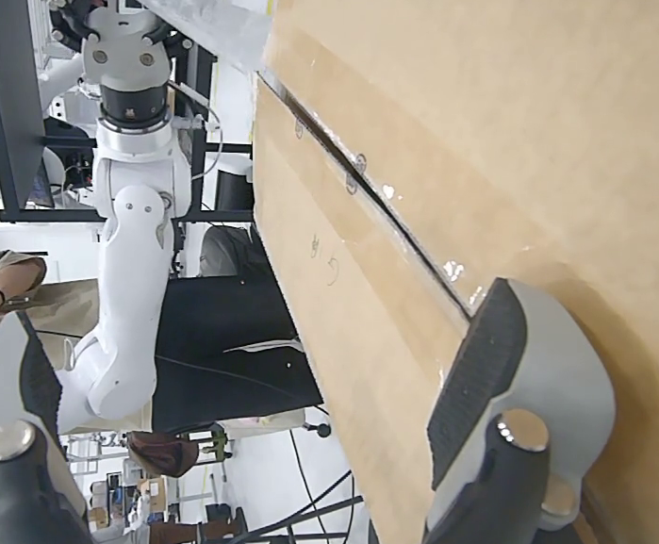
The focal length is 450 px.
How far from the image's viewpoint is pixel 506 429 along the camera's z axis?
2.89 inches

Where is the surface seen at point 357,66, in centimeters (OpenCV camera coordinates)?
(1.2, -8.2, 18.3)

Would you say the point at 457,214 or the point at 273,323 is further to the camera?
the point at 273,323

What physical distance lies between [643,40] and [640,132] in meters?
0.017

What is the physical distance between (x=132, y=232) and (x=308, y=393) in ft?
2.242

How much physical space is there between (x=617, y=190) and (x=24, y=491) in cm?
11.6

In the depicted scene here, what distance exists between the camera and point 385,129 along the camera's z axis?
0.166 m

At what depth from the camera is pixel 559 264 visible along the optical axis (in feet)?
0.338

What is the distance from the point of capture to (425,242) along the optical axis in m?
0.147

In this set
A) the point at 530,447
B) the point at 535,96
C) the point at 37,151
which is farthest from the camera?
the point at 37,151

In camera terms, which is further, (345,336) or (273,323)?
(273,323)

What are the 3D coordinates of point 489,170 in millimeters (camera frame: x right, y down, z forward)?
(42, -26, 122)

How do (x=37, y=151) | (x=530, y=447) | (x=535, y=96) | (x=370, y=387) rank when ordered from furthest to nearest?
(x=37, y=151) → (x=370, y=387) → (x=535, y=96) → (x=530, y=447)

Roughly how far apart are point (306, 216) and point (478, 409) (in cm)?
17.2

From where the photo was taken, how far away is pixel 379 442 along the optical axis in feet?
0.601

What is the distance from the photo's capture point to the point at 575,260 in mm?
100

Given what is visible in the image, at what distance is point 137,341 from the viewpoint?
53.7 centimetres

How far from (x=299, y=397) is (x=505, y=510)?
1003 mm

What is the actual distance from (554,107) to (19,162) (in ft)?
2.882

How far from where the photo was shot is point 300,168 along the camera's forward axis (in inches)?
9.61

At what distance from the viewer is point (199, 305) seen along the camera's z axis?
970 mm

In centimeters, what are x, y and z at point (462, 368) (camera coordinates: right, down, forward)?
(2.7, 2.0, 9.4)

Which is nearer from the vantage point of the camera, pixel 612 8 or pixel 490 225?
pixel 612 8
